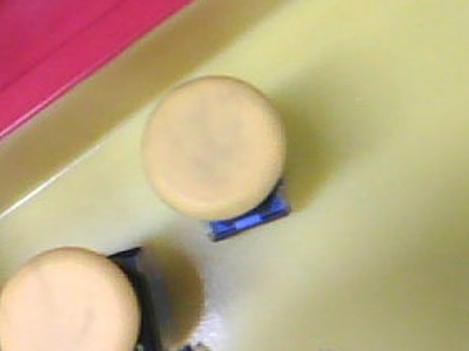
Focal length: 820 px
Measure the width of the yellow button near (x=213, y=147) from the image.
0.038 meters
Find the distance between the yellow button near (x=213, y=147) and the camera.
0.214 meters
